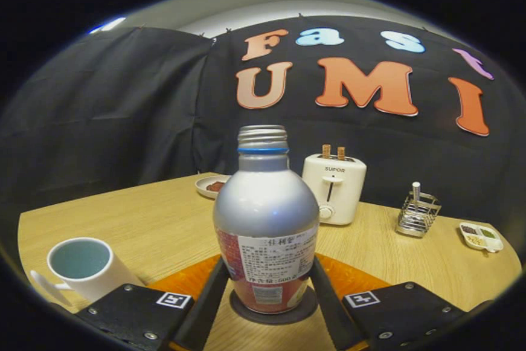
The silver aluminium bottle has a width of 59 mm.
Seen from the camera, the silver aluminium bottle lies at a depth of 96 mm.
